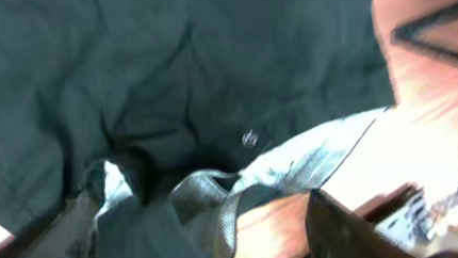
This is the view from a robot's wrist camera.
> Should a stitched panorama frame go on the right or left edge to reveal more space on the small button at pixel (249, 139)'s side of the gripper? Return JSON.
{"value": "right"}
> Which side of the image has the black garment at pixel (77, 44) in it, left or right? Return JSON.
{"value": "left"}
